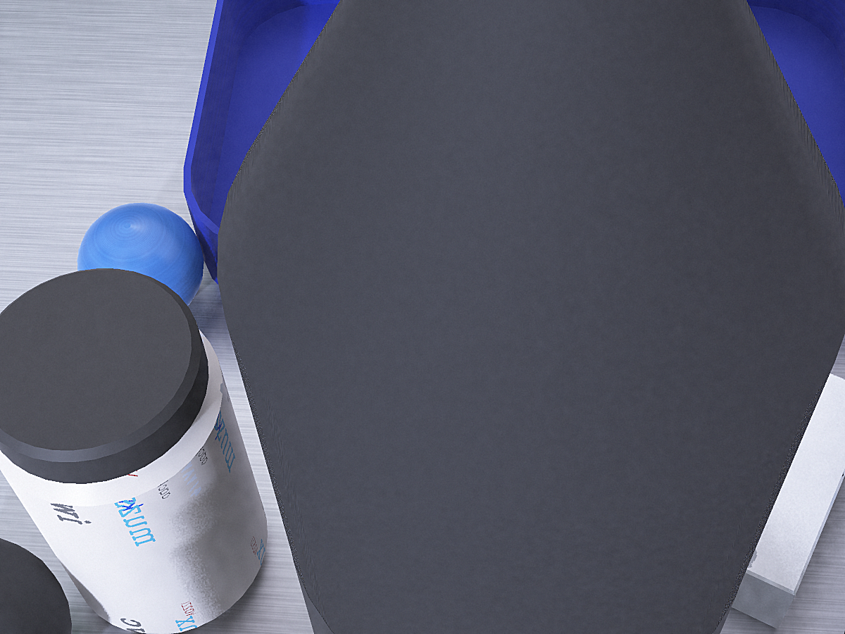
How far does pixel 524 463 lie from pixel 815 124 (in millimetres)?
383

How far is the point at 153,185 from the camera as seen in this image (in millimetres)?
493

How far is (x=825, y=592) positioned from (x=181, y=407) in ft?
0.683

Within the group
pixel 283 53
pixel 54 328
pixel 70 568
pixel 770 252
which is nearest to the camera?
pixel 770 252

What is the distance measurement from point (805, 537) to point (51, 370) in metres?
0.216

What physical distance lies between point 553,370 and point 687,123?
1.22 inches

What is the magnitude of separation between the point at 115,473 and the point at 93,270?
5.5cm

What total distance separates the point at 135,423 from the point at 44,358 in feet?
0.102

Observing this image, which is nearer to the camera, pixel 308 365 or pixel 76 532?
pixel 308 365

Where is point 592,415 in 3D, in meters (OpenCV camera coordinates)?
(0.020, 0.011, 0.147)

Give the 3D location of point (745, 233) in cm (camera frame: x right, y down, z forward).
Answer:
(3.7, -0.9, 14.6)

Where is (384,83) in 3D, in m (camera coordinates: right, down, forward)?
(-0.004, -0.025, 0.138)

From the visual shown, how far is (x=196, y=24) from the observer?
1.784ft

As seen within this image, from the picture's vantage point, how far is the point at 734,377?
0.498ft

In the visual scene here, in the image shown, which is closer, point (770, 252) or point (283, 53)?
point (770, 252)

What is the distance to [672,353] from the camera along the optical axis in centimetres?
14.6

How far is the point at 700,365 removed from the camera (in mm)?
148

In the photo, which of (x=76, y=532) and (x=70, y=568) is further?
(x=70, y=568)

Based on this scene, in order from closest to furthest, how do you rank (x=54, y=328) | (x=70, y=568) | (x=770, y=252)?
(x=770, y=252) → (x=54, y=328) → (x=70, y=568)

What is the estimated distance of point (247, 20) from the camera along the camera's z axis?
0.528 m

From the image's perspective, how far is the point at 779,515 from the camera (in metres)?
0.376

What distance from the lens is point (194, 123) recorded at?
18.12 inches

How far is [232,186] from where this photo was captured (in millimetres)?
183
